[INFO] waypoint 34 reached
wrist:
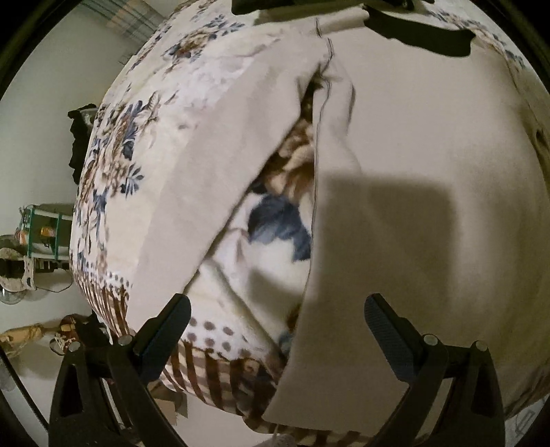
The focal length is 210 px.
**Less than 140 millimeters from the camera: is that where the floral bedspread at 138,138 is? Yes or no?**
No

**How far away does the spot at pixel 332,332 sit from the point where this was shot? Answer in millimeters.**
Maybe 131 millimeters.

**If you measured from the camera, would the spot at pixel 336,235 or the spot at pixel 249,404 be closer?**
the spot at pixel 336,235

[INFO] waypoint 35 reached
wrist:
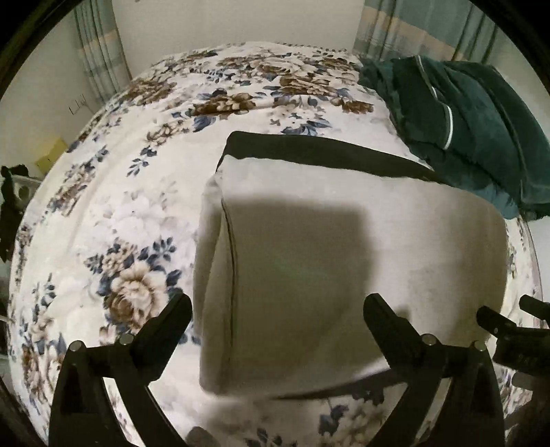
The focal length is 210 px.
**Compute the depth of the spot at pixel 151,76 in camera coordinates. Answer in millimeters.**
Roughly 540 millimeters.

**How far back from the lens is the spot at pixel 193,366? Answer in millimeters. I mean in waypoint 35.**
The camera is 204 millimeters from the spot at pixel 193,366.

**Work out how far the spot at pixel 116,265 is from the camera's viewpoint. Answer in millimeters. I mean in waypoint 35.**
It's 247 millimeters away.

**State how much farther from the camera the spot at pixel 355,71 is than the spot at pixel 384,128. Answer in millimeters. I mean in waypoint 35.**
Estimated 127 millimeters.

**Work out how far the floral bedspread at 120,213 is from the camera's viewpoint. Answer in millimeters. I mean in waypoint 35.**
About 284 millimeters from the camera.

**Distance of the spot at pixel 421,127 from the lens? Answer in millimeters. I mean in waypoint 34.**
Around 124 millimeters.

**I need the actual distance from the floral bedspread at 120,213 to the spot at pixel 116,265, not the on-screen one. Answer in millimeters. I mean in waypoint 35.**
I get 92 millimeters.

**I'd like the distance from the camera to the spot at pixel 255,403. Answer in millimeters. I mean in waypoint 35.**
Close to 191 millimeters.

